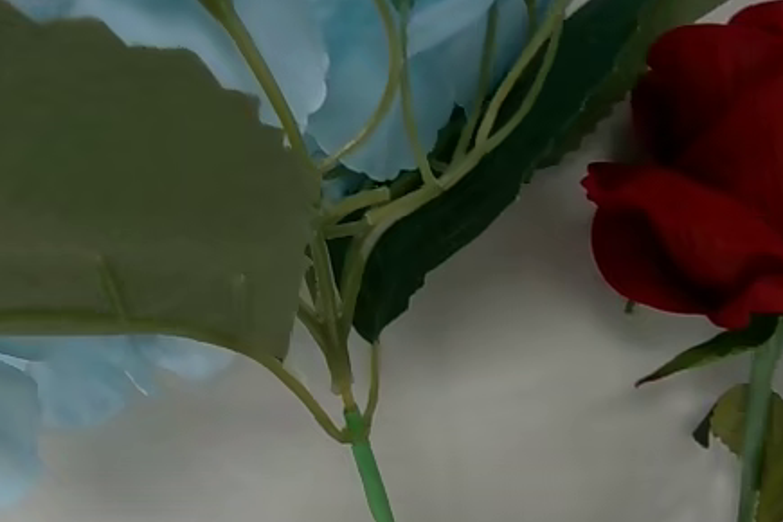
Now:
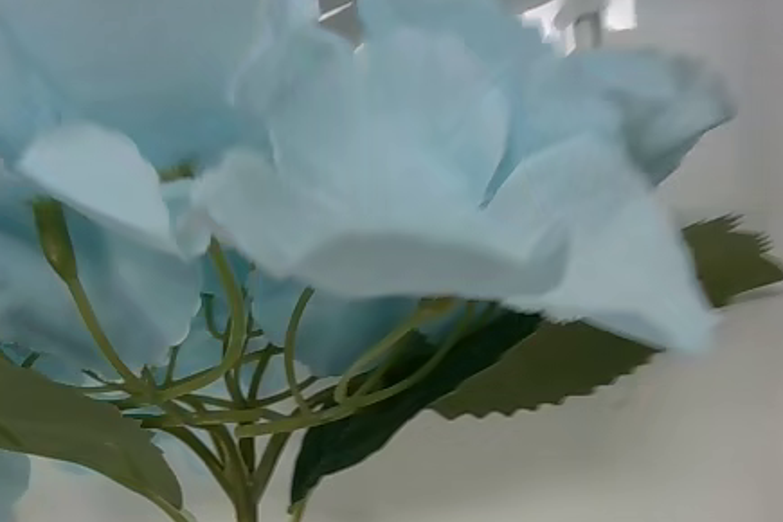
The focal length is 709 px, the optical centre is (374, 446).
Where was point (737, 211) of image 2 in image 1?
out of view
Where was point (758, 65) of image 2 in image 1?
out of view
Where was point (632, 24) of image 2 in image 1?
out of view
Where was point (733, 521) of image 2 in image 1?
out of view
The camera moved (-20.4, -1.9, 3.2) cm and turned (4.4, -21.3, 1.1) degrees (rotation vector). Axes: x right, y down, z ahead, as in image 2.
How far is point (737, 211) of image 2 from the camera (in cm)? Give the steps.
Same point in image 1: out of view, so can't triangulate
Depth by eye ≈ 15.9 cm
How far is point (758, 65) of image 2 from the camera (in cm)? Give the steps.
Same point in image 1: out of view, so can't triangulate
Depth by eye ≈ 15.2 cm
